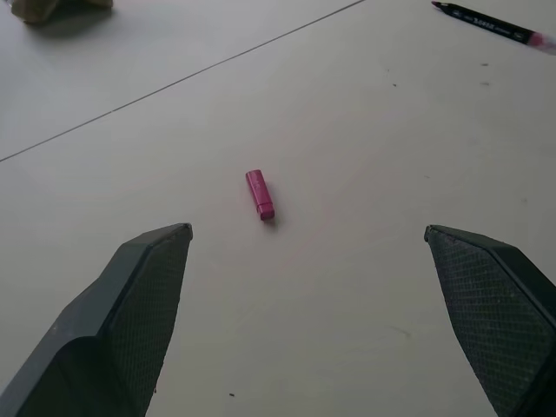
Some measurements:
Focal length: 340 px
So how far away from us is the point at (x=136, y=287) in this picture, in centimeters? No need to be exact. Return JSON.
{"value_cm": 7}

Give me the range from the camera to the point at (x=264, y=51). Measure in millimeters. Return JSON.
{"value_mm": 296}

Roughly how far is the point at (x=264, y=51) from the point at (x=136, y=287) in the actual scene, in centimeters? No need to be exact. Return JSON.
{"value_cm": 28}

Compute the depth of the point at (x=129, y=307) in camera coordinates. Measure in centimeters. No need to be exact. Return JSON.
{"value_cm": 6}

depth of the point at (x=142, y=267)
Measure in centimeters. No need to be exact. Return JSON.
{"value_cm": 7}

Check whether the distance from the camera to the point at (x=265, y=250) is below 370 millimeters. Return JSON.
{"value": true}

